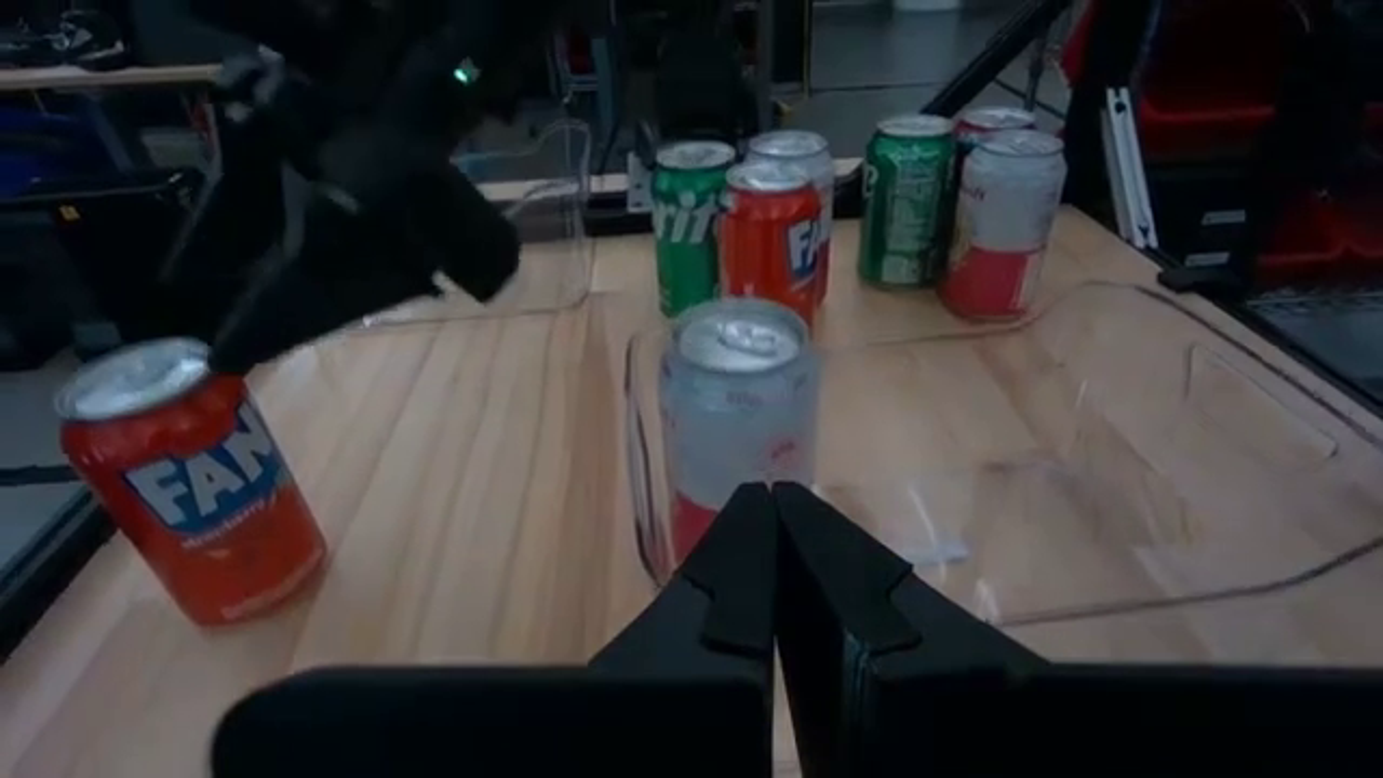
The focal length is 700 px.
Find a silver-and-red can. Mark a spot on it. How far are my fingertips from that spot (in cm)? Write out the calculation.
Where the fingertips would meet: at (761, 518), depth ≈ 11.0 cm
Silver-and-red can: at (1016, 165), depth ≈ 45.5 cm
Forward = object depth - fingertip depth = 45.5 - 11.0 = 34.5 cm
Right of the fingertips ≈ 19.9 cm
Down from the fingertips ≈ -17.0 cm
Distance = sqrt(forward^2 + right^2 + down^2) = sqrt(34.5^2 + 19.9^2 + (-17.0)^2) = 43.3 cm
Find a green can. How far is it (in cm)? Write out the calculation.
Position in the image: (910, 154)
Opposite edges: (903, 283), (912, 115)
Size in the image = sqrt((912 - 903)^2 + (283 - 115)^2) = 168 px
Real size ≈ 12.4 cm
Depth = focal length * real size / size in the image = 700 * 12.4 / 168 = 51.7 cm
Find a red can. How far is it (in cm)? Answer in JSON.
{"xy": [169, 446], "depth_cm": 26.8}
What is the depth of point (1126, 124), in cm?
63.7
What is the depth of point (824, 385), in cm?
46.4
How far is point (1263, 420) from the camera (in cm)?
41.2
